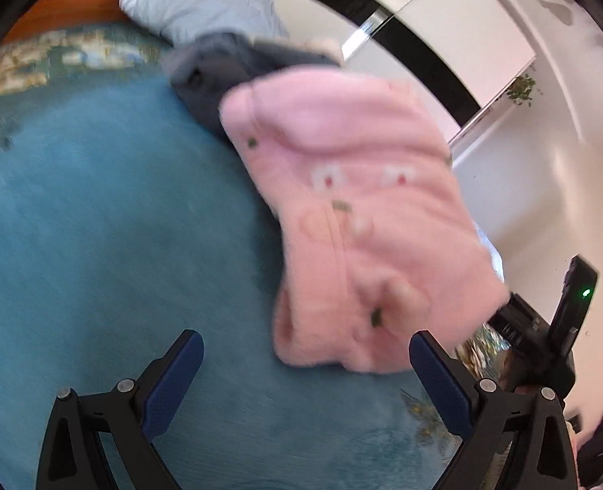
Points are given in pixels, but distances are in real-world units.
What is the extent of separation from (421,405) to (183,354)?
0.21m

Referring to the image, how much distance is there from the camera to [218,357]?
0.12m

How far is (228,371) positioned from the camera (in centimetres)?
11.4

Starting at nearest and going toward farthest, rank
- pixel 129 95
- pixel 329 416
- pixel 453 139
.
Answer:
pixel 329 416 < pixel 129 95 < pixel 453 139

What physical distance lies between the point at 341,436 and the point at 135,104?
0.38 m

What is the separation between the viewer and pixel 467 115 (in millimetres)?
1490

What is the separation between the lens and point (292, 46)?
25.5 cm

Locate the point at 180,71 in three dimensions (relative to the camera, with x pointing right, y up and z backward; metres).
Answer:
(-0.146, 0.212, -0.223)

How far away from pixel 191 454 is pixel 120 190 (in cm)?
16.7

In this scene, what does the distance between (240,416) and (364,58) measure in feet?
6.28

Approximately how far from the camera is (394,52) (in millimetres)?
1279

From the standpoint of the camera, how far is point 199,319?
12.5 centimetres

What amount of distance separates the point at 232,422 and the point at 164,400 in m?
0.05

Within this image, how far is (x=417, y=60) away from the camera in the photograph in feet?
4.22

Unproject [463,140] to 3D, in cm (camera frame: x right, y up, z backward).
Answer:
(235.3, 156.7, -287.2)

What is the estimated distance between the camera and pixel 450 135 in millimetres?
1636

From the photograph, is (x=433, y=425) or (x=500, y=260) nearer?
(x=433, y=425)

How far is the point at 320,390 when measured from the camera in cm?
13.7

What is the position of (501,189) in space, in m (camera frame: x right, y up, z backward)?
(2.328, 0.688, -2.183)

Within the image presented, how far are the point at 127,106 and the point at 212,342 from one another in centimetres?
27.5

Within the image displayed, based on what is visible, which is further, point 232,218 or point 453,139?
point 453,139

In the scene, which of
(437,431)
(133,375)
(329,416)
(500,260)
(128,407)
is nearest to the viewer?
(128,407)

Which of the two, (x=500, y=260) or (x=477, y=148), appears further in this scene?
(x=477, y=148)
